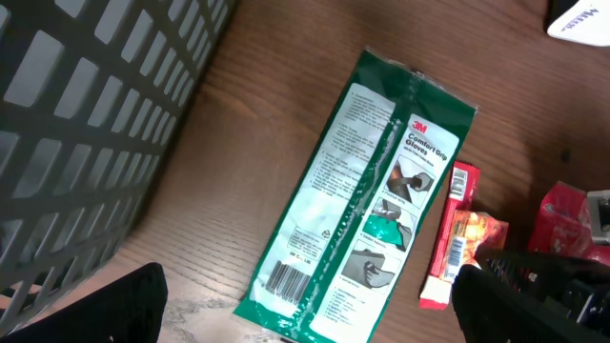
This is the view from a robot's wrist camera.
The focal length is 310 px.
1. What's the distance to the surface at (542, 196) from the camera position? (in m)
about 0.339 m
2. Along the viewing direction, how far away is the surface at (455, 50)? (in m)
about 0.340 m
3. How far is the surface at (316, 164) from where the picture was taken? (in m)
about 0.313 m
4. please estimate depth for the surface at (223, 85)
(in m)
about 0.319 m
5. From the camera's point of view, which is nearer: the surface at (447, 27) or the surface at (195, 70)?
the surface at (195, 70)
6. How far away does the surface at (149, 204) sit from the point where this was shot? (in m)
about 0.310 m
